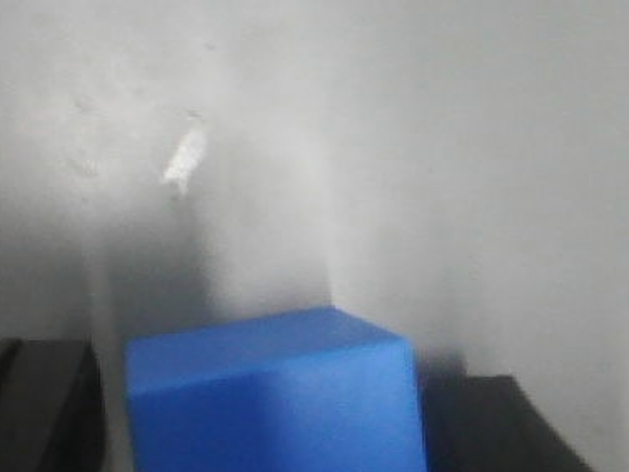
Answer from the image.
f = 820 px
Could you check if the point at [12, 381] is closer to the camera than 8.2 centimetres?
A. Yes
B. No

B

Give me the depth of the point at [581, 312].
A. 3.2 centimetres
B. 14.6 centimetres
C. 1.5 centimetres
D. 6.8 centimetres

B

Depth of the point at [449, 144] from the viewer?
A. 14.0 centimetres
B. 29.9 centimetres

A

